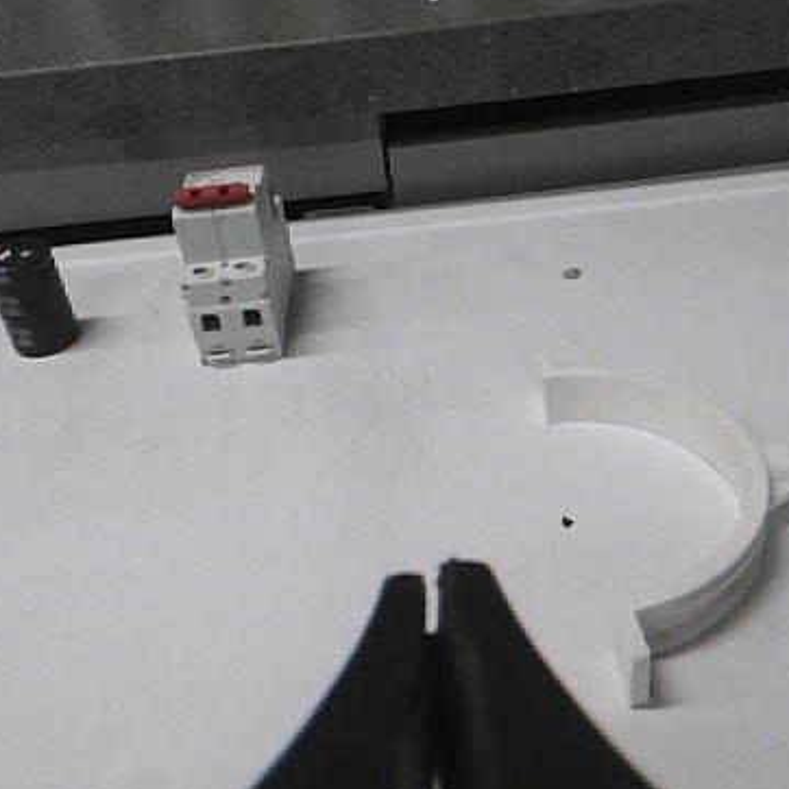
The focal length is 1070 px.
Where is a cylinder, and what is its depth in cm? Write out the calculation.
Location: (18, 269)
Edge pixels: (9, 240), (50, 353)
Size in the image = sqrt((50 - 9)^2 + (353 - 240)^2) = 120 px
Actual size: about 5.3 cm
Depth = focal length * actual size / size in the image = 1070 * 5.3 / 120 = 47.3 cm
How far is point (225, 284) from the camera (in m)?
0.443
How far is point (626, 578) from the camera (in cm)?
33.5
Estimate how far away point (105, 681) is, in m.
0.325
